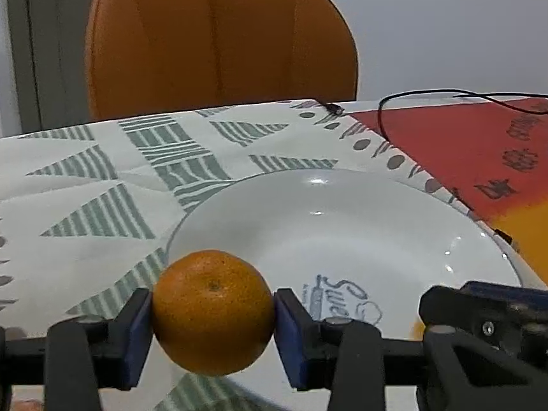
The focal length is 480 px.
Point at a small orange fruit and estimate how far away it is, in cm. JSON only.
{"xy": [211, 300], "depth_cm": 13.0}
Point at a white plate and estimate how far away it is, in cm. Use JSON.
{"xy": [360, 245], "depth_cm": 31.1}
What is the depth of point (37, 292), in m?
0.268
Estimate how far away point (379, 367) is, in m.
0.080
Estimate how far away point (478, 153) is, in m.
0.475
